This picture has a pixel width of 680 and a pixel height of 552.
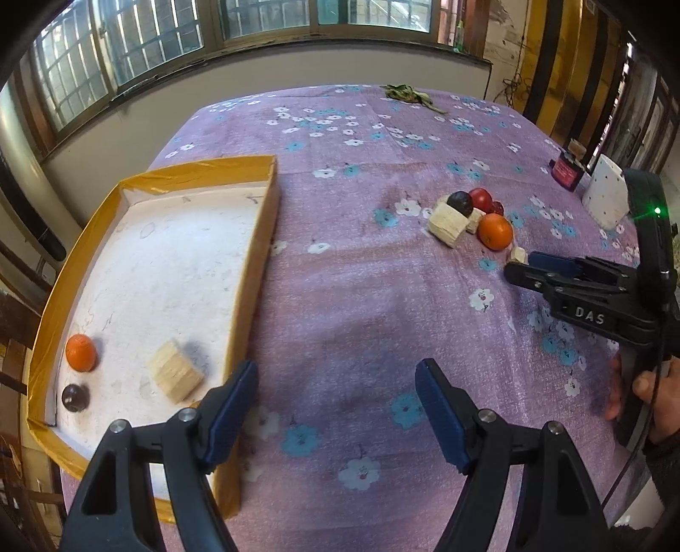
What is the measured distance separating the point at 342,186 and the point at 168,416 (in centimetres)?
26.9

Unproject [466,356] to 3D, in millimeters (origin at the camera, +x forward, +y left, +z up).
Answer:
(168, -94, -46)

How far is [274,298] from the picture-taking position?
197 millimetres

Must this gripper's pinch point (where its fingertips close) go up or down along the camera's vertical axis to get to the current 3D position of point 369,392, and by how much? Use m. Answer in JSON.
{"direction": "down", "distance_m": 0.030}

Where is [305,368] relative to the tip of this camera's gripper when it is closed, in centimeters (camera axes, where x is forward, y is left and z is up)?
(3.8, 2.0, -1.6)

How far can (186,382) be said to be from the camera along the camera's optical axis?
5.46 inches

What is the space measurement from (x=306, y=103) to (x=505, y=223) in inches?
17.52

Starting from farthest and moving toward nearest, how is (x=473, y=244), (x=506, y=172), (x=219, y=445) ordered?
(x=506, y=172), (x=473, y=244), (x=219, y=445)

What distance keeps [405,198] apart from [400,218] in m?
0.032

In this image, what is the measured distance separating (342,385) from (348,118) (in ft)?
1.369

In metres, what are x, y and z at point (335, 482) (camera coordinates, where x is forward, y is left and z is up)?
(0.129, 0.000, -0.116)

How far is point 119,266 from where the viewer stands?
8.27 inches

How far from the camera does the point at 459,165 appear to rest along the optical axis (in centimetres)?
29.4

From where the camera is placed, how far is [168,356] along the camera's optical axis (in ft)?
0.448

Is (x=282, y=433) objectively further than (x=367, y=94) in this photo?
No

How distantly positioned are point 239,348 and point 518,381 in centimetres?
19.9

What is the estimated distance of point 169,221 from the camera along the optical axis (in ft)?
0.793

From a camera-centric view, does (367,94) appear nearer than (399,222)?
No

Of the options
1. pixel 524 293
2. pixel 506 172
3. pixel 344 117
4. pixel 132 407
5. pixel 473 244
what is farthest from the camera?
pixel 344 117

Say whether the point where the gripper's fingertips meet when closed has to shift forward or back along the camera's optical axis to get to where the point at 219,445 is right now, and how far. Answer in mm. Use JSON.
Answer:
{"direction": "back", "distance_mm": 65}

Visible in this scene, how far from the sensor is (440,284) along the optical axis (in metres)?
0.199

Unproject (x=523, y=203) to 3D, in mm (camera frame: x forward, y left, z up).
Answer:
(259, -243, 116)

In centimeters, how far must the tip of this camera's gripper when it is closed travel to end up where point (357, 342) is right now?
4.9

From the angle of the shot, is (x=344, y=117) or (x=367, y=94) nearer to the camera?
(x=344, y=117)

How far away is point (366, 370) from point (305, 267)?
0.095 m

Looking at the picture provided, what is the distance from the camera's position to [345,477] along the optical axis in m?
0.130

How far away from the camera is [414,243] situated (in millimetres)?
221
